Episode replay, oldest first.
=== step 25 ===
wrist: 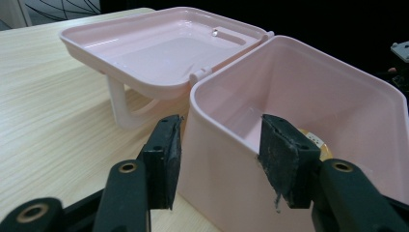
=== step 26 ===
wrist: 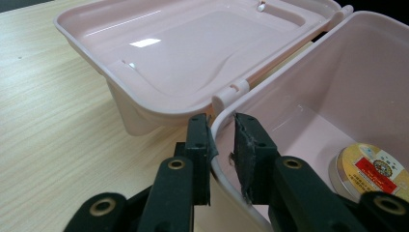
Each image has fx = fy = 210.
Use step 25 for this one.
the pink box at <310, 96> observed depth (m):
0.299
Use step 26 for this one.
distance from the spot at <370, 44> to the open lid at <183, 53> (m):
0.178
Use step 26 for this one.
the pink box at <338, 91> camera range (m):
0.243
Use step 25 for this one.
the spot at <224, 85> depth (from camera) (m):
0.210
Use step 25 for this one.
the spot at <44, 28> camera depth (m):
0.391
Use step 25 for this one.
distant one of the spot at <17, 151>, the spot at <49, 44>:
spot at <49, 44>
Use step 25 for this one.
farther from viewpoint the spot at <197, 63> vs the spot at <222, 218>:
spot at <197, 63>
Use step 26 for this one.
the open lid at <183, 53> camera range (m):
0.185
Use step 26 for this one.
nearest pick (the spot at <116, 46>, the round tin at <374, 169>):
spot at <116, 46>
